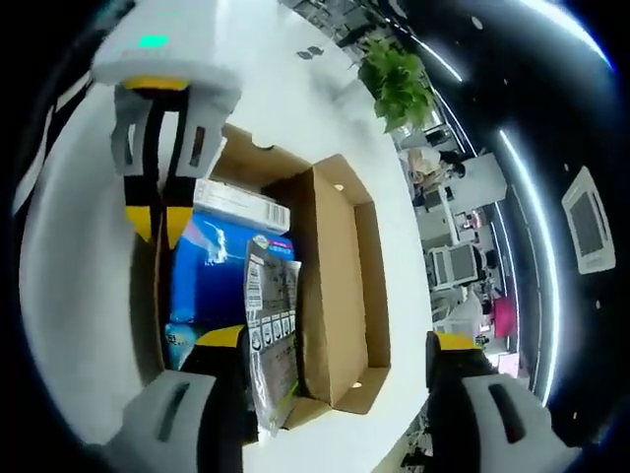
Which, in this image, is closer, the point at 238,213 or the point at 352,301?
the point at 238,213

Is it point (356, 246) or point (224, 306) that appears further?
point (356, 246)

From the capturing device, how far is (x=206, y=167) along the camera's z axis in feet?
0.368

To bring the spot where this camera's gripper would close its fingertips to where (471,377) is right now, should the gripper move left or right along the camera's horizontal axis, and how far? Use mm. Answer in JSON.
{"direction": "right", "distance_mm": 43}

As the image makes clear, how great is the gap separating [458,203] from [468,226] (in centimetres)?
57.4

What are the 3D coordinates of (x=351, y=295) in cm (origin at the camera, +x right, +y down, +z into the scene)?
(3.4, 7.9, 29.1)

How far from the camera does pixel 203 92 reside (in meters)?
0.082

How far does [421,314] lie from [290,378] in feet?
2.245

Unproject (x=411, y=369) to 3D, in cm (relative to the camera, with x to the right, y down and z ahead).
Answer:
(27.5, 42.6, 55.0)

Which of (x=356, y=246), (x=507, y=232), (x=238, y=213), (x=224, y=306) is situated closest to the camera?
(x=224, y=306)

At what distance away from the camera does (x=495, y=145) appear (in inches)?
131.84

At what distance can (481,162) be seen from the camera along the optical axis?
3.658 m

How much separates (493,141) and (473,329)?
4.400m

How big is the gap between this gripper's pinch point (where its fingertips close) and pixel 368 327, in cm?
22.1

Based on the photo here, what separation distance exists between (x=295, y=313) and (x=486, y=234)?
5.027 meters

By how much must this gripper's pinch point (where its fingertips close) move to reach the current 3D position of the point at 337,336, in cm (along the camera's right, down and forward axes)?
(-0.2, 5.5, 9.3)

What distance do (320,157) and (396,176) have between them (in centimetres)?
56.3

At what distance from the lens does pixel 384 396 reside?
40.1cm

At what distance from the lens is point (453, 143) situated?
4194mm

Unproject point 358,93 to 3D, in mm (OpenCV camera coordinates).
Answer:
(100, -490, 562)

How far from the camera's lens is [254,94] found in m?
0.337

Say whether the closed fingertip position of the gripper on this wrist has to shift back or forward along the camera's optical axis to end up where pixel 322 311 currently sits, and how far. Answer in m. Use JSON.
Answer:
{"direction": "forward", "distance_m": 0.077}

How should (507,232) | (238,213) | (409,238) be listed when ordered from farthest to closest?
(507,232) → (409,238) → (238,213)

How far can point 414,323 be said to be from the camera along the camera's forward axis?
2.088 feet

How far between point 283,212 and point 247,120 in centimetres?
21.8

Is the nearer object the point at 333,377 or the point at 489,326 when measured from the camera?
the point at 333,377

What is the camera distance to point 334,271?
25.0 cm
